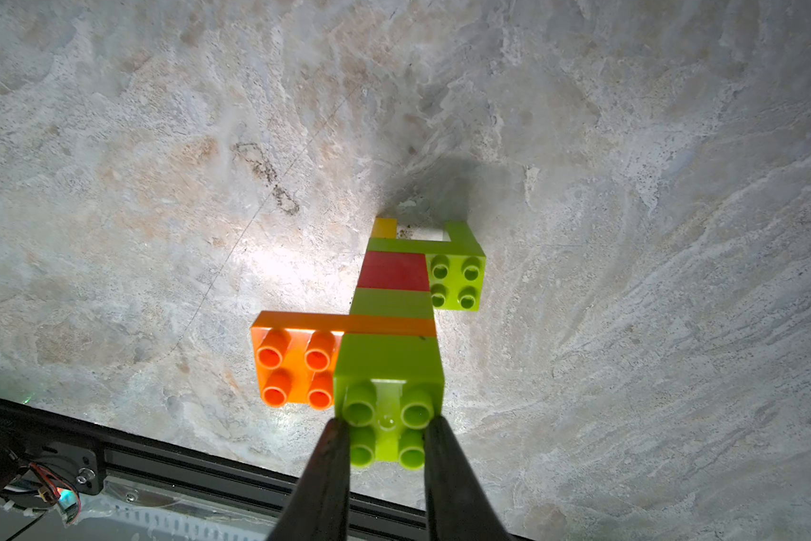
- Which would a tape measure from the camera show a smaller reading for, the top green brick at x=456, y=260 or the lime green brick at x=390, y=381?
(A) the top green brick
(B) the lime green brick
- B
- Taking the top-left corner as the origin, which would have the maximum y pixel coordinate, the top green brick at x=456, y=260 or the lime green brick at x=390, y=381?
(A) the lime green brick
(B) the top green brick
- A
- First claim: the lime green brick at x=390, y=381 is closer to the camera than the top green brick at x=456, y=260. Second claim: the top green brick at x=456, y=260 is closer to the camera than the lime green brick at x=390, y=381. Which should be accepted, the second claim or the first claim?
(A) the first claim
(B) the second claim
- A
